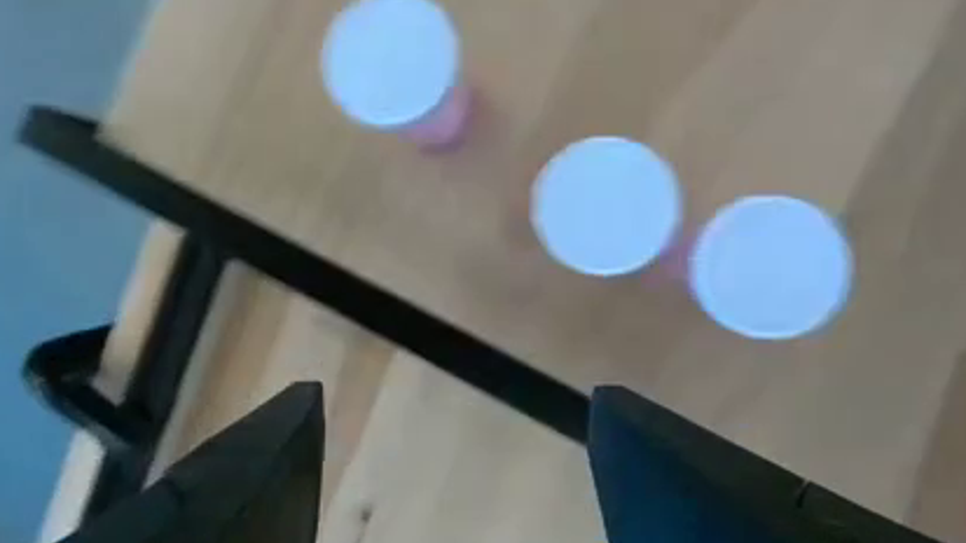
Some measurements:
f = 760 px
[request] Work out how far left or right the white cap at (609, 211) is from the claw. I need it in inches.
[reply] Something like 1.1 in to the right.
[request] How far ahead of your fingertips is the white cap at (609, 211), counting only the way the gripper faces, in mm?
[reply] Something like 43 mm.
